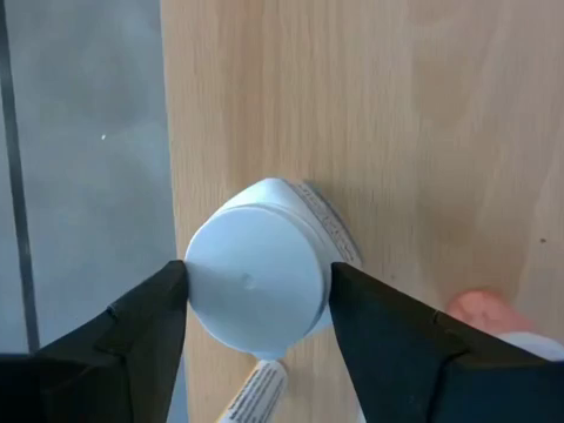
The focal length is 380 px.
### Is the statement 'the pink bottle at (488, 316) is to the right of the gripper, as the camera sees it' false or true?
true

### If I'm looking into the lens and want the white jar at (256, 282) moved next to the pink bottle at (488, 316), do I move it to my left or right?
left

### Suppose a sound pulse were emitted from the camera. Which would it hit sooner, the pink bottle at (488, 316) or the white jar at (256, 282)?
the white jar

